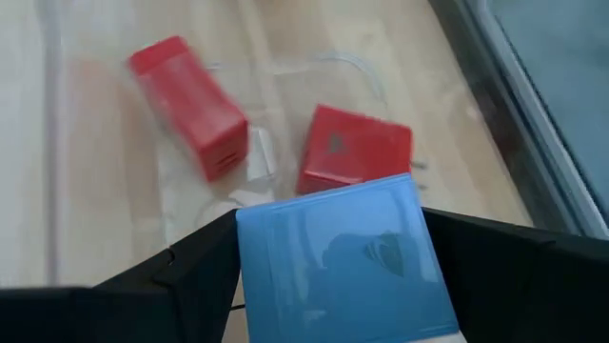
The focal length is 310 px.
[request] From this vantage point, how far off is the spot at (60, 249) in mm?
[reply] 148
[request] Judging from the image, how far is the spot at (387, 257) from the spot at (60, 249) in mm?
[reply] 155
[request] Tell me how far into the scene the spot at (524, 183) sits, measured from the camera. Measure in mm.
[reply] 208
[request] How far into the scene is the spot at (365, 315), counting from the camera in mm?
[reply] 82
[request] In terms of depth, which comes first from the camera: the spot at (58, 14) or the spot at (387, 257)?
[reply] spot at (387, 257)
